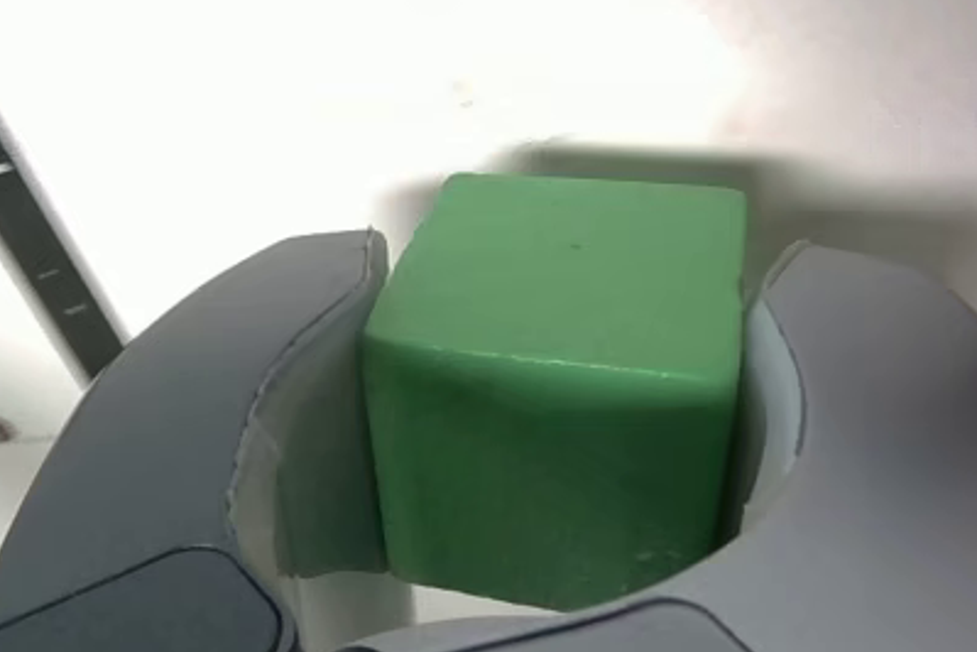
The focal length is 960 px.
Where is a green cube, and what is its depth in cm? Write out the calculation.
Location: (559, 381)
Edge pixels: (364, 384), (738, 401)
Size in pixels = sqrt((738 - 364)^2 + (401 - 384)^2) = 374 px
Real size: about 3.8 cm
Distance = focal length * real size / size in pixels = 960 * 3.8 / 374 = 9.8 cm
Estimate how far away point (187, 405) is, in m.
0.089
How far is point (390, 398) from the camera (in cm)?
10.4
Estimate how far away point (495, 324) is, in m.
0.102
